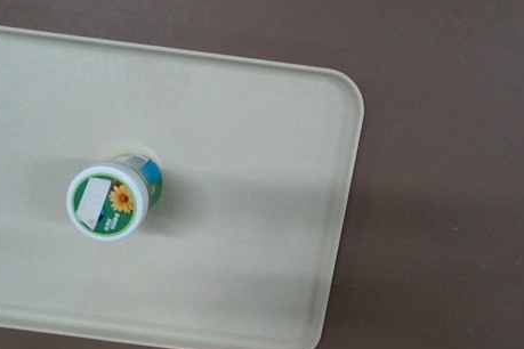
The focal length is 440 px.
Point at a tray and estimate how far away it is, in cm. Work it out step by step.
Position in the image: (8, 110)
Endpoints: (94, 337), (133, 45)
Size in the image = sqrt((133 - 94)**2 + (337 - 45)**2) = 295 px
Physical size ~ 27.2 cm
Distance from the camera = focal length * physical size / size in the image = 440 * 27.2 / 295 = 40.6 cm
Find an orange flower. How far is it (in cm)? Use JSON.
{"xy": [122, 201], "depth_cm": 30.8}
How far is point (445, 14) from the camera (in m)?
0.35
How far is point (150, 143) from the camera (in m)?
0.38
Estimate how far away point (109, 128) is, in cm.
37.5
